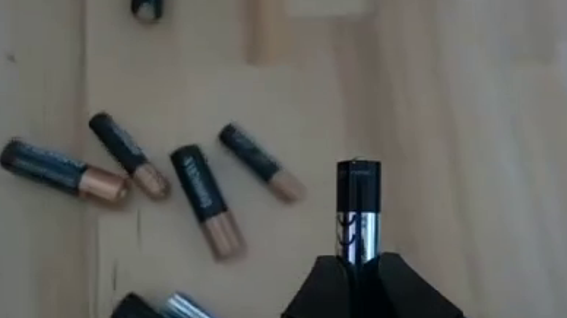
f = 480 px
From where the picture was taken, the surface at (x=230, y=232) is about 19cm away.
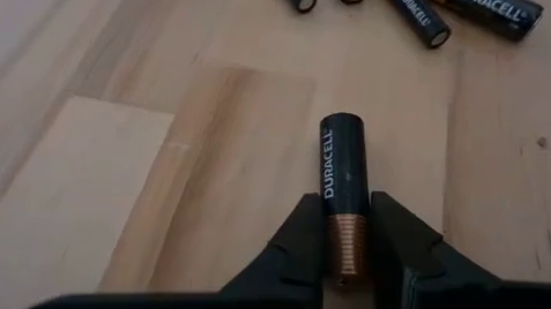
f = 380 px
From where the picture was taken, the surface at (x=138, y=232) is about 11cm away.
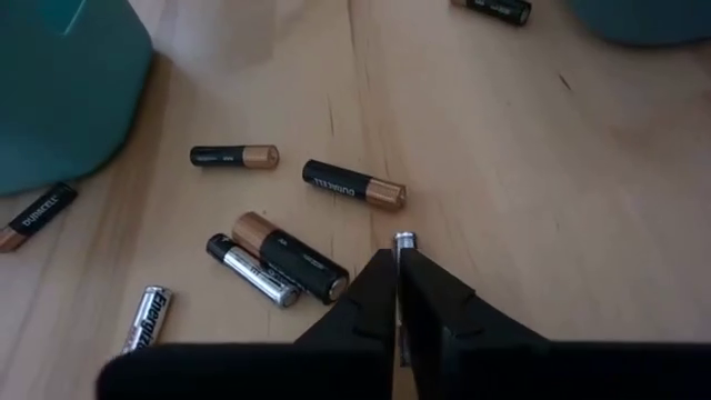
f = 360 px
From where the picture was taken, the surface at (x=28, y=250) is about 18cm away.
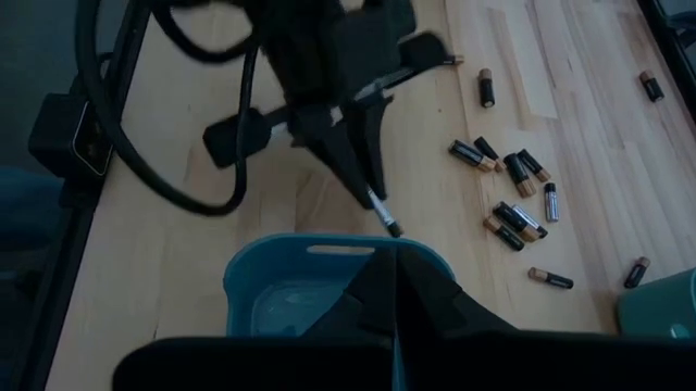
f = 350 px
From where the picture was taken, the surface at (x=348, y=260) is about 26cm away.
